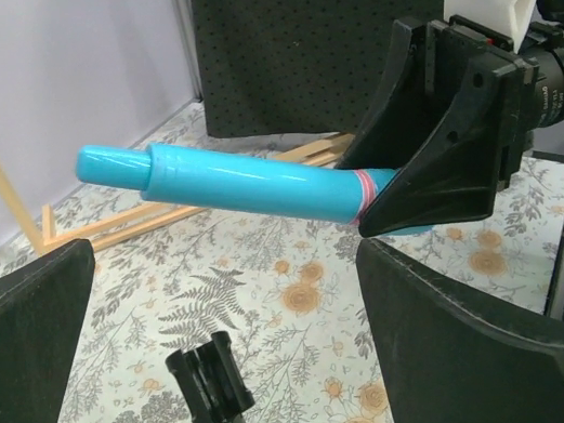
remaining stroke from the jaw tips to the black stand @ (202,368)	1.2 centimetres
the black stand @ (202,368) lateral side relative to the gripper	left
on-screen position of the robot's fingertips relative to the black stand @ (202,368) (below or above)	above
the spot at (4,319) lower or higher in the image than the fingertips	lower
